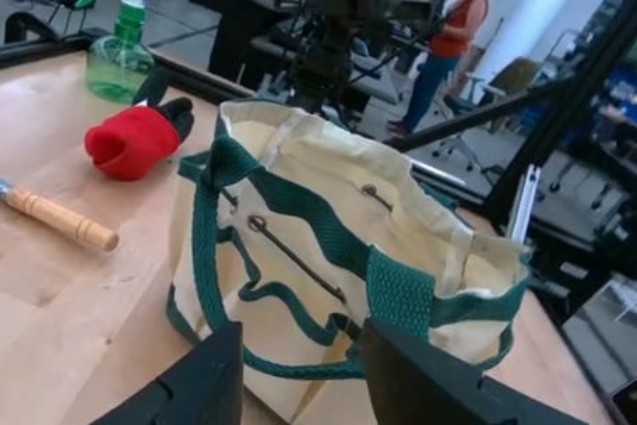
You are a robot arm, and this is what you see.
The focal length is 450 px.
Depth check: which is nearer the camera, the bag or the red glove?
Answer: The bag.
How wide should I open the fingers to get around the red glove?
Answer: 58 mm.
